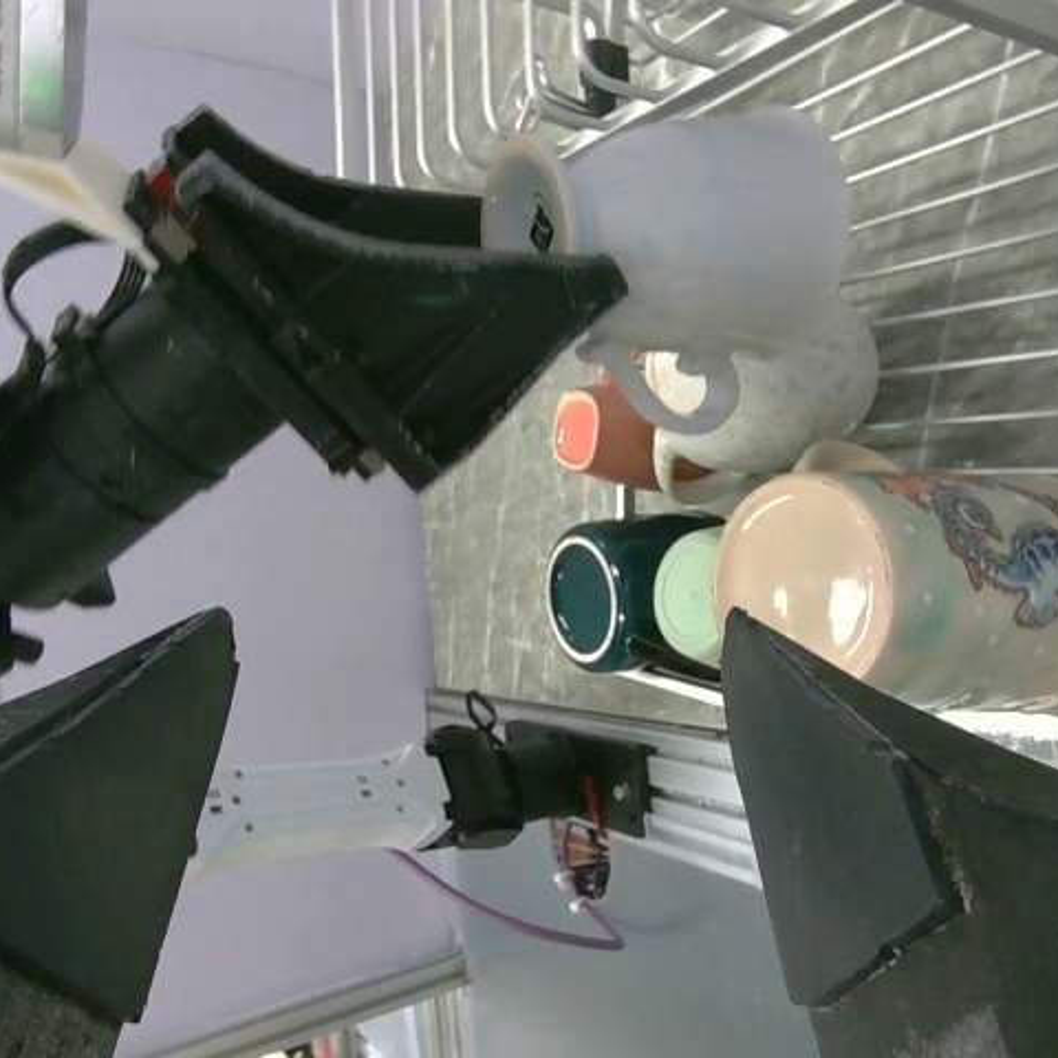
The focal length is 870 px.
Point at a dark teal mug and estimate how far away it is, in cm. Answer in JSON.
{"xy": [602, 567], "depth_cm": 45.3}
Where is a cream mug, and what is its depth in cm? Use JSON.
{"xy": [959, 594], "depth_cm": 25.5}
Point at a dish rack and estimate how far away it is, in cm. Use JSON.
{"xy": [1008, 133], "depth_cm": 38.7}
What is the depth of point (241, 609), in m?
0.893
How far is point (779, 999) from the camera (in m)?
0.536
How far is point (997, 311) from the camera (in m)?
0.396
